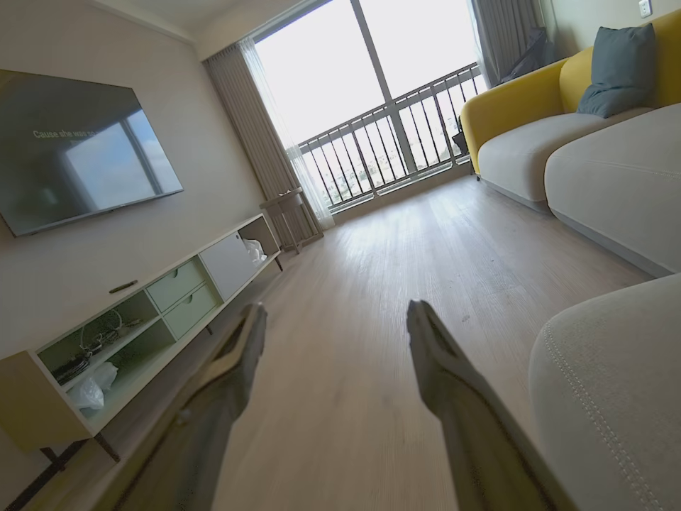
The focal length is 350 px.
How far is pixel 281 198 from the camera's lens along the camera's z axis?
10.489ft

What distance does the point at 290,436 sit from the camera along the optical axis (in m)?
0.973

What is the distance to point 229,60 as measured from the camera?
3308 mm

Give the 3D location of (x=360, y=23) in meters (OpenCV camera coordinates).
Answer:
(0.179, -2.134, 3.201)

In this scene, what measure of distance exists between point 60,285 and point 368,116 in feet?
9.562

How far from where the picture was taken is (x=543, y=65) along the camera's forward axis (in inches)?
106.14

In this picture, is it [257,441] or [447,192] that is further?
[447,192]

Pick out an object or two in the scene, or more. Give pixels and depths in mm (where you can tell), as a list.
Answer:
- blue-grey throw pillow [615,70]: 1429 mm
- large dark flat television [51,142]: 1586 mm
- tall railed balcony window [369,92]

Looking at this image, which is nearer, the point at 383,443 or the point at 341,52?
the point at 383,443

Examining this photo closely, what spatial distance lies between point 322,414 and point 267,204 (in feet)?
8.195

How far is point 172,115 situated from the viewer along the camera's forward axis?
2667 millimetres

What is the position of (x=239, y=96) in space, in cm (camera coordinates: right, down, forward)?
(-98.6, -154.6, 339.5)

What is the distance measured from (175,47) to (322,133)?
151.8 centimetres

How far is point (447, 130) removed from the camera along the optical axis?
11.069 feet

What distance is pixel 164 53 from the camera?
2.871 m

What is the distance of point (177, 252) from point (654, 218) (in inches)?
87.31

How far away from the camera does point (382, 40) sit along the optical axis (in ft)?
10.586

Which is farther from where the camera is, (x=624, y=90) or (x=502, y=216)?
(x=502, y=216)
